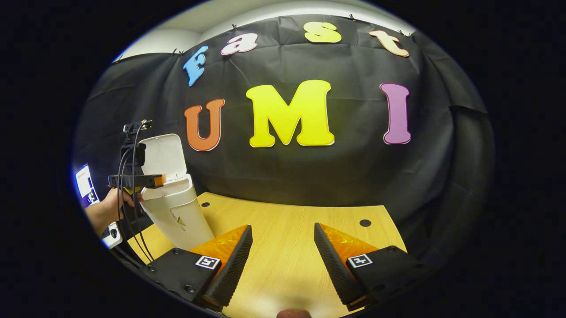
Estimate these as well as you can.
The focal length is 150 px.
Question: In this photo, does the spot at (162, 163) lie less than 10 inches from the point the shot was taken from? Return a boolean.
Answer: False

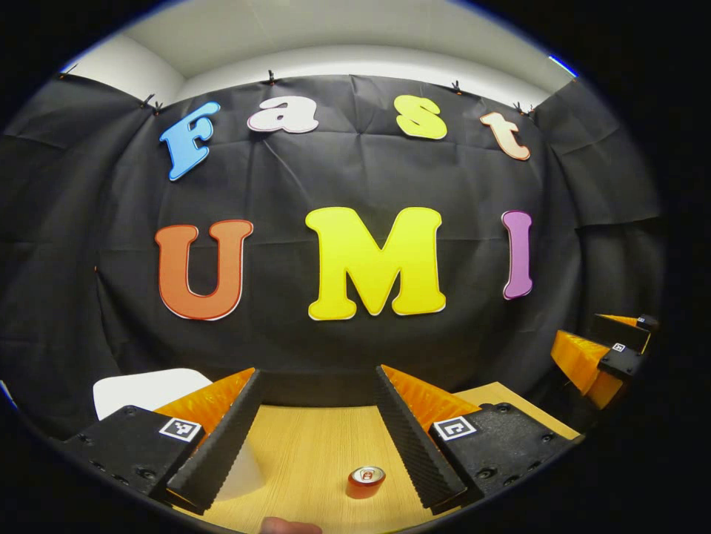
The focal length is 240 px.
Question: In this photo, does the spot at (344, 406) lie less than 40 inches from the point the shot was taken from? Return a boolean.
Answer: True

